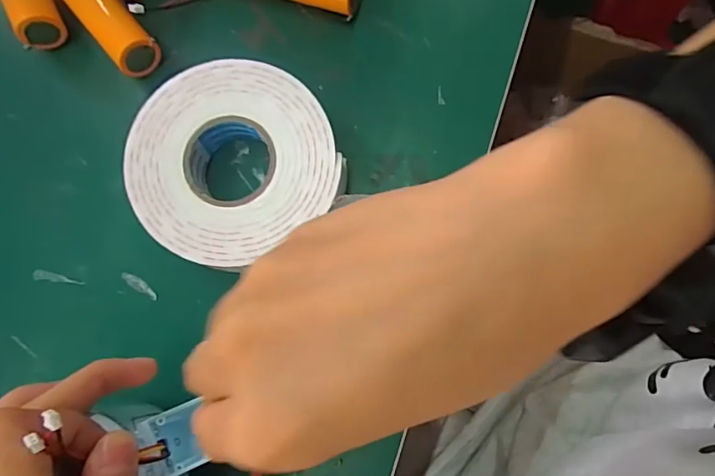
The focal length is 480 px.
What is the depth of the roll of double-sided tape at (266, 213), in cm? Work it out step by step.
Opposite edges: (122, 165), (345, 165)
Real size ≈ 10.8 cm
Size in the image = 345 − 122 = 223 px
Depth = focal length × real size ÷ size in the image = 480 × 10.8 ÷ 223 = 23.2 cm
